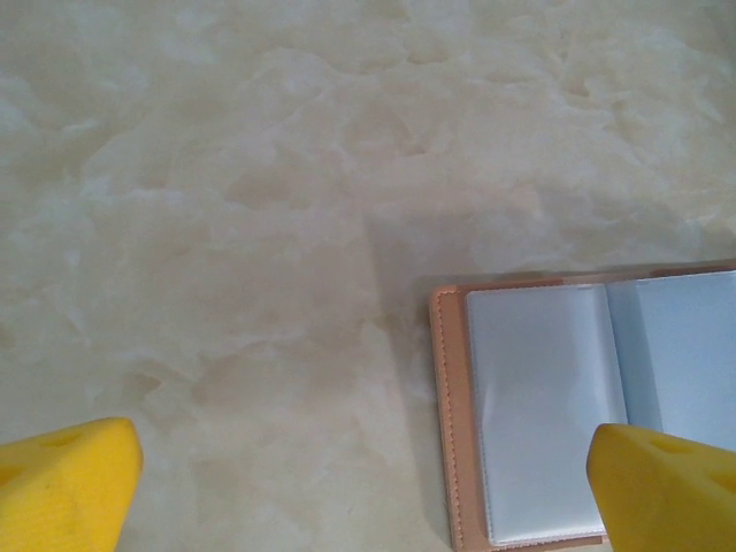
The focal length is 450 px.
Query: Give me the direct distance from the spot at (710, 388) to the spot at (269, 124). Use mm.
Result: 213 millimetres
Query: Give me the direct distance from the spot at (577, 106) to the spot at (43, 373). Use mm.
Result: 252 millimetres
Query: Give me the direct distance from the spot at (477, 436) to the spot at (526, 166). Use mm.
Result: 119 millimetres
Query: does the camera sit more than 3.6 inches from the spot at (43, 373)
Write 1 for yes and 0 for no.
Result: 1
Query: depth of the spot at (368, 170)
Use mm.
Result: 194 millimetres
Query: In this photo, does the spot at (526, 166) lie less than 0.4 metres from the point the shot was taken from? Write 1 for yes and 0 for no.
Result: 1
